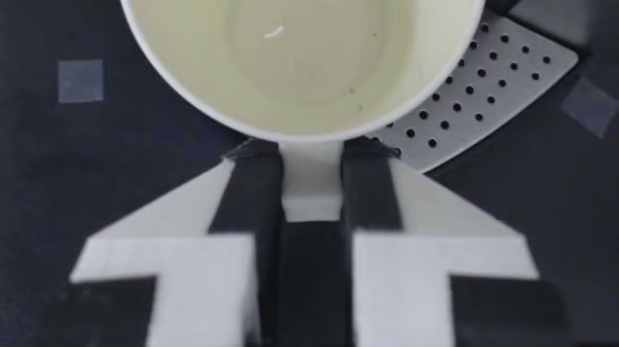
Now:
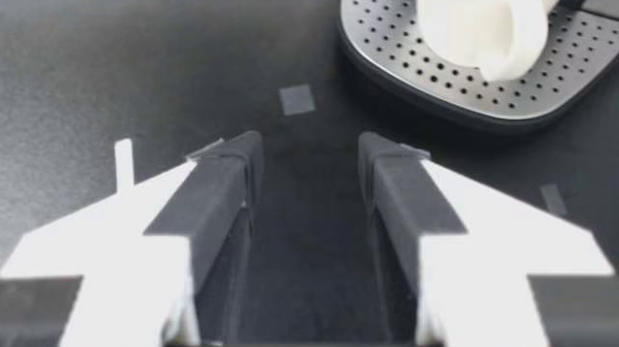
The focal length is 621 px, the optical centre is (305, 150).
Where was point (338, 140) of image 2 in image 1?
[124, 154]
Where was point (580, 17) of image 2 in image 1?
[501, 28]
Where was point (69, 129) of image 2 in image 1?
out of view
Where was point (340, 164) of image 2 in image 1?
[120, 192]
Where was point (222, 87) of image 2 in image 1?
out of view
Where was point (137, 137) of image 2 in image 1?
out of view
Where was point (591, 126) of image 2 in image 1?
[484, 179]
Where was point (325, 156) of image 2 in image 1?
[101, 176]
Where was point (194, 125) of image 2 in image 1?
out of view
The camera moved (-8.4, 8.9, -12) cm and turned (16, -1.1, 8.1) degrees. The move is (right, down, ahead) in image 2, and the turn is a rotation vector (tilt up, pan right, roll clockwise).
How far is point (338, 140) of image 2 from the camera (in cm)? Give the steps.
In image 1: (124, 154)
Lens distortion: small
With the camera's turn undone = (124, 154) rotated by (-16, 1.1, -8.1) degrees = (144, 358)
Disparity in y = 358 - 140 = 218 px
Pixels from centre = 358 - 150 = 208 px
Depth = (focal length * move down - pixels from centre * move ahead) / disparity = (621 * 8.9 - 208 * (-12)) / 218 = (5526.9 - (-2496)) / 218 = 8022.9 / 218 = 36.8 cm
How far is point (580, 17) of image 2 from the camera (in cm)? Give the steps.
In image 1: (501, 28)
Lens distortion: small
With the camera's turn undone = (501, 28) rotated by (-16, 1.1, -8.1) degrees = (503, 176)
Disparity in y = 176 - 17 = 159 px
Pixels from centre = 176 - 150 = 26 px
Depth = (focal length * move down - pixels from centre * move ahead) / disparity = (621 * 8.9 - 26 * (-12)) / 159 = (5526.9 - (-312)) / 159 = 5838.9 / 159 = 36.7 cm
